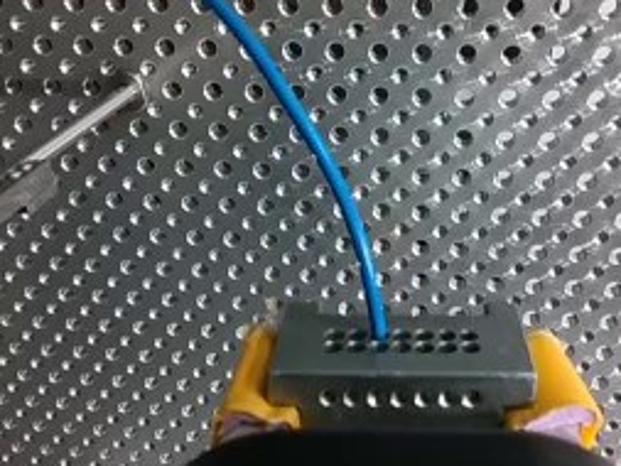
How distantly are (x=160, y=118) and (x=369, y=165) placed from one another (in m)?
0.105

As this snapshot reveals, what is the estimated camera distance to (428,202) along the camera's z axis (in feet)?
1.196

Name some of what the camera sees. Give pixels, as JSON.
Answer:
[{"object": "grey connector", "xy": [403, 356]}, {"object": "blue cable", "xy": [322, 160]}]

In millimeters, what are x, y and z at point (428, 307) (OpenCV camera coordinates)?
(63, 40, 392)

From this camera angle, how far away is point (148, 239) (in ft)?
1.339

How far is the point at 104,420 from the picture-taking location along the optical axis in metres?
0.478

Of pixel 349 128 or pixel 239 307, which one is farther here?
pixel 239 307

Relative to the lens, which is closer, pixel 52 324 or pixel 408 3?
pixel 408 3

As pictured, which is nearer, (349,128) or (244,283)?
(349,128)

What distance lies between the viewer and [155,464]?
0.488 metres

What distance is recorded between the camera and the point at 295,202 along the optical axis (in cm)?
38.0

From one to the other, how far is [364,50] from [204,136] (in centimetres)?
9.2

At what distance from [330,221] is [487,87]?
0.346 feet

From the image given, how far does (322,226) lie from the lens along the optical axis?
0.387m

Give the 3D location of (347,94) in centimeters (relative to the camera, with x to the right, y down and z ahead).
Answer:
(1.7, -6.5, 34.8)

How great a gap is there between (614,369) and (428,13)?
0.215 metres

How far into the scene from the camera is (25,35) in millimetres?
368

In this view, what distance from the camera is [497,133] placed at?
1.120ft
